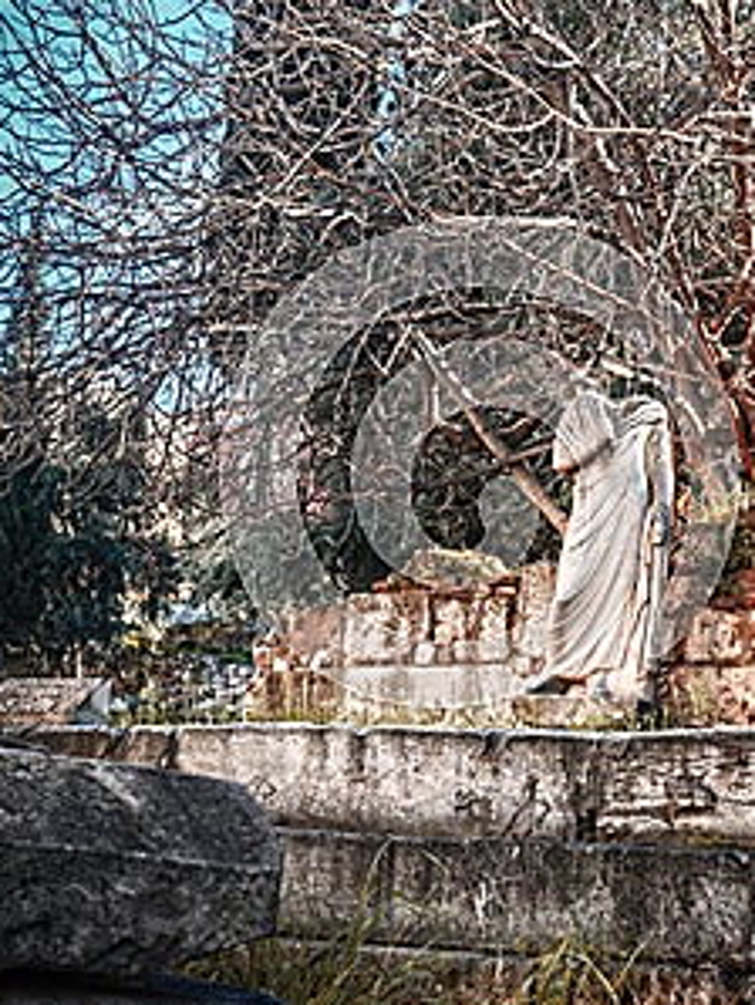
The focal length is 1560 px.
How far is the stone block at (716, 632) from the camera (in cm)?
858.6
